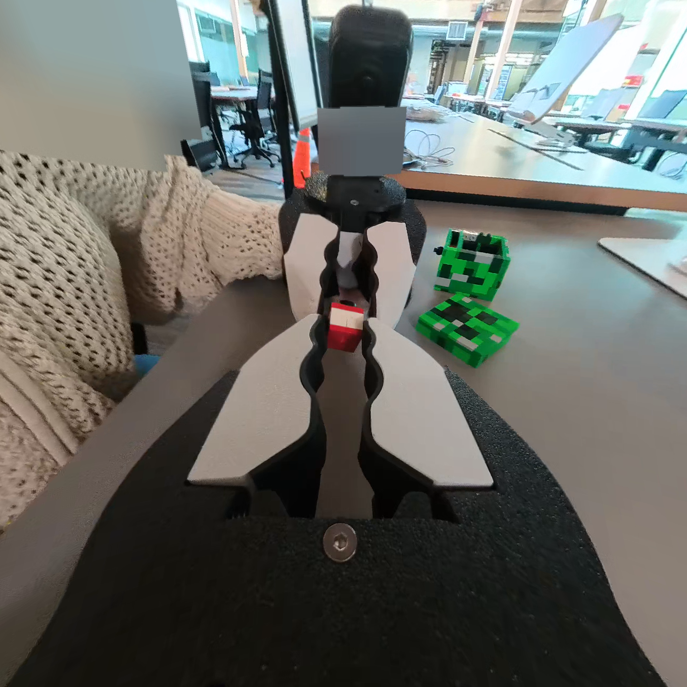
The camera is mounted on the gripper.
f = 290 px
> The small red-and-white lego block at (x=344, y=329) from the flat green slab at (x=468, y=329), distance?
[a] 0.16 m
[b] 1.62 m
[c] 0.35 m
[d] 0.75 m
[a] 0.16 m
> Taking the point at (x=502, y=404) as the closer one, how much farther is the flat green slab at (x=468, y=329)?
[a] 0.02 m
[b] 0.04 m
[b] 0.04 m
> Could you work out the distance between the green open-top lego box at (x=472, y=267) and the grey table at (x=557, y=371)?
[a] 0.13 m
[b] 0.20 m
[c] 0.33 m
[a] 0.13 m
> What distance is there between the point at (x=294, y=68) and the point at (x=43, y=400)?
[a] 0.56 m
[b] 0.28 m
[a] 0.56 m
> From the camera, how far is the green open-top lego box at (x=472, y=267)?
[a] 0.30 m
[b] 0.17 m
[a] 0.30 m
